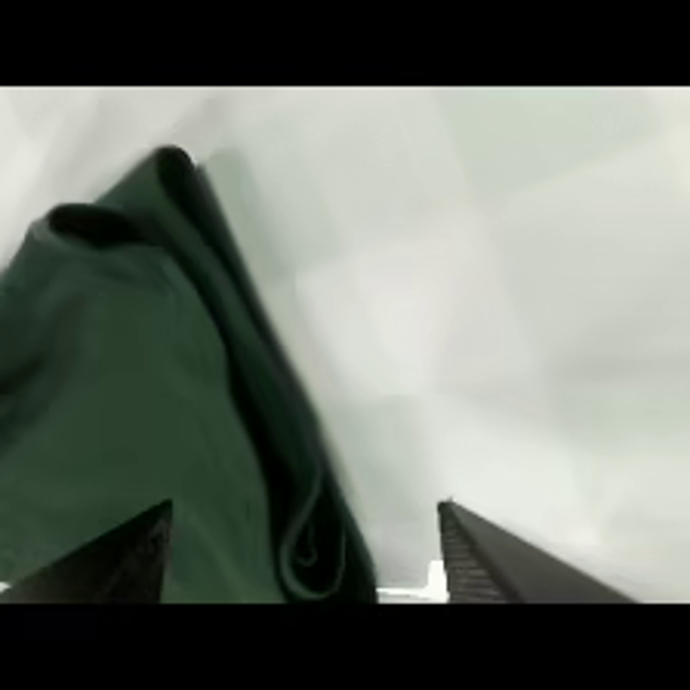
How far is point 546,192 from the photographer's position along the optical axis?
0.503 feet

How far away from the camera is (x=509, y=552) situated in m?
0.157

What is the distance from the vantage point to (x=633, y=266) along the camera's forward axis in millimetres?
149

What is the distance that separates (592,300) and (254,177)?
4.00 inches

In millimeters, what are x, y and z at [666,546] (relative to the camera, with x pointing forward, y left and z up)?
(175, -91, -40)

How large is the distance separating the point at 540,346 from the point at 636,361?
22mm

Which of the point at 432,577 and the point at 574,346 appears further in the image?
the point at 432,577

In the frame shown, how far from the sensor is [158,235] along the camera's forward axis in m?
0.240

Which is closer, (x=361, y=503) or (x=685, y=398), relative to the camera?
(x=685, y=398)

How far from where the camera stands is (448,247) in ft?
0.575

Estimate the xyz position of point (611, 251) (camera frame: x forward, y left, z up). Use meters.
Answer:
(0.150, -0.066, 0.028)

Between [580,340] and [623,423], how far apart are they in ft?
0.075

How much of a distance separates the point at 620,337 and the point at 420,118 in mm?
68

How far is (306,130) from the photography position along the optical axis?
187mm

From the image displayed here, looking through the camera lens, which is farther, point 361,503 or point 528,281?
point 361,503

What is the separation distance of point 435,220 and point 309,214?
1.60 inches

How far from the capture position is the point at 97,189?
10.25 inches

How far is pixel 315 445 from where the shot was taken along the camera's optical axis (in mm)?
244

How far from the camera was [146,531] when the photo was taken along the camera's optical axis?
170mm

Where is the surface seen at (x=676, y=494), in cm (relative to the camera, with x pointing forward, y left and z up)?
(16.7, -8.8, -2.6)

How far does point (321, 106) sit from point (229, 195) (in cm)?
4.8
